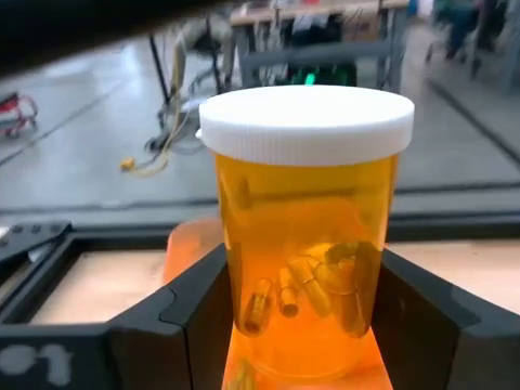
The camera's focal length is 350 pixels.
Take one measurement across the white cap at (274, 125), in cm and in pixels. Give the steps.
Actual size ≈ 4.3 cm
Endpoints: (200, 125), (412, 125)
Size in the image = 412 − 200 = 212 px
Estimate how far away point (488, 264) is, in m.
0.271
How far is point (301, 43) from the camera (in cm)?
301.7
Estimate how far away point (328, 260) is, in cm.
7.7
